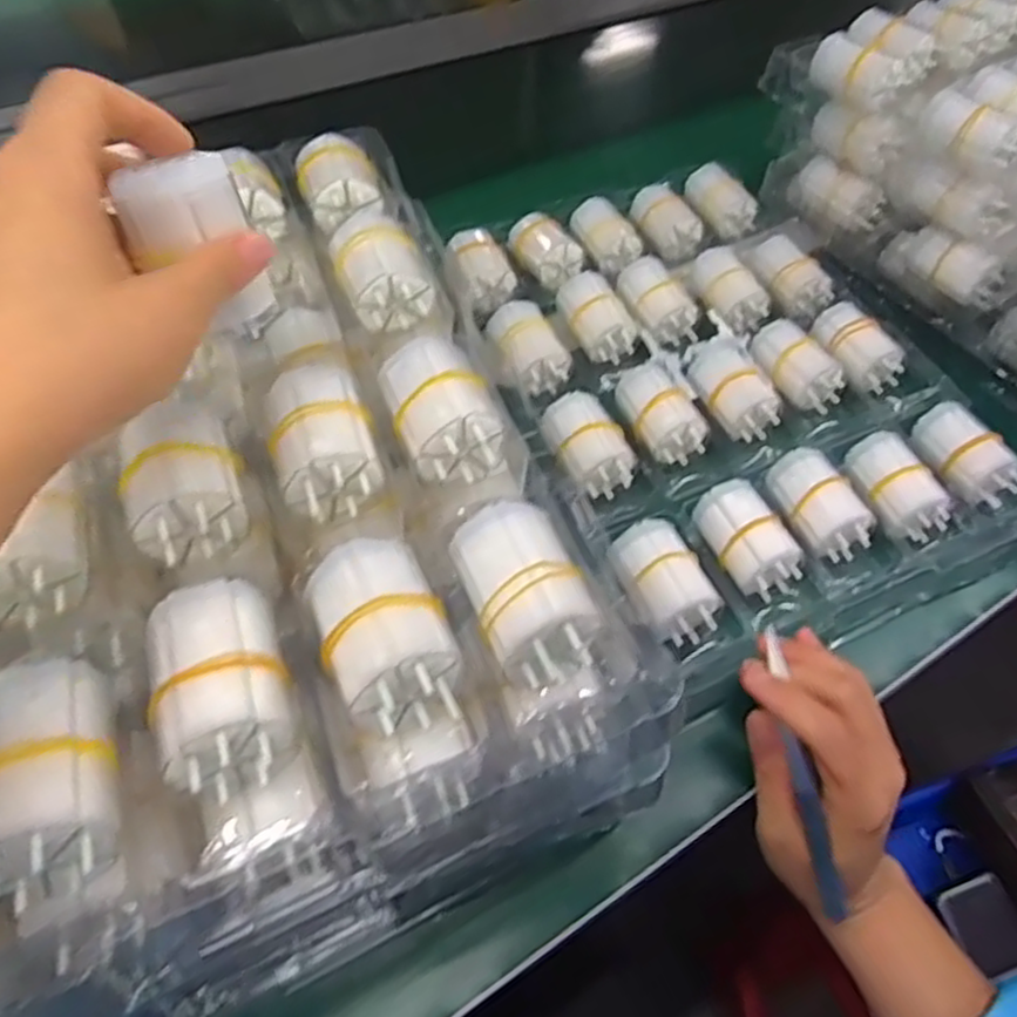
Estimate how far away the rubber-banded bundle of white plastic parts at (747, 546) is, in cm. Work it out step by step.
Endpoints: (711, 488), (785, 590)
Actual span ≈ 7.0 cm
Span in the image = √((785 − 711)² + (590 − 488)²) = 126 px
Focal length ≈ 800 px
Depth = focal length × actual span ÷ span in the image = 800 × 7.0 ÷ 126 = 44.4 cm
